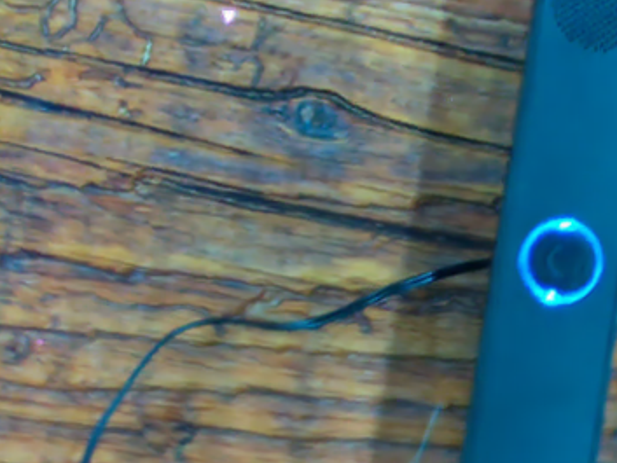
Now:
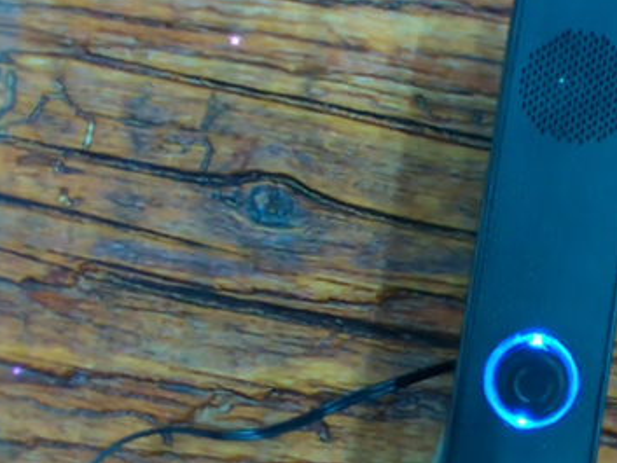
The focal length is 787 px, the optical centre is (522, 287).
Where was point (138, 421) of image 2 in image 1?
[193, 314]
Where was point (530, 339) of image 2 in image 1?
[560, 224]
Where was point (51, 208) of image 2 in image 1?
[111, 119]
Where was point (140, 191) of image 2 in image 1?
[195, 104]
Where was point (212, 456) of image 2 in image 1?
[262, 346]
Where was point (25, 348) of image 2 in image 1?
[86, 248]
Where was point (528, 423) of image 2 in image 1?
[557, 299]
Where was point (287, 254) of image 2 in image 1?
[331, 163]
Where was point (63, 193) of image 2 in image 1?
[123, 105]
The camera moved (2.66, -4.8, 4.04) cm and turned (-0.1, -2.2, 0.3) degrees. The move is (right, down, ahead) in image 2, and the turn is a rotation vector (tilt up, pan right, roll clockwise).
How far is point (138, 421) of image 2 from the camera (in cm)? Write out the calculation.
Match in image 1: (193, 314)
Lens distortion: small
Corrected for the turn = (193, 314) rotated by (0.1, 2.2, -0.3) degrees = (228, 314)
Parallax in y = 314 − 421 = -107 px
Pixels from centre = 314 − 287 = 27 px
Depth = (focal length × move down − pixels from centre × move ahead) ÷ parallax = (787 × (-4.8) − 27 × 4.04) ÷ (-107) = (-3777.6 − 109.08) ÷ (-107) = -3886.68 ÷ (-107) = 36.3 cm
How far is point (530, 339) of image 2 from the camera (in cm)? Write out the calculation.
Match in image 1: (560, 224)
Lens distortion: small
Corrected for the turn = (560, 224) rotated by (0.1, 2.2, -0.3) degrees = (590, 222)
Parallax in y = 222 − 339 = -117 px
Pixels from centre = 222 − 287 = -65 px
Depth = (focal length × move down − pixels from centre × move ahead) ÷ parallax = (787 × (-4.8) − (-65) × 4.04) ÷ (-117) = (-3777.6 − (-262.6)) ÷ (-117) = -3515 ÷ (-117) = 30.0 cm
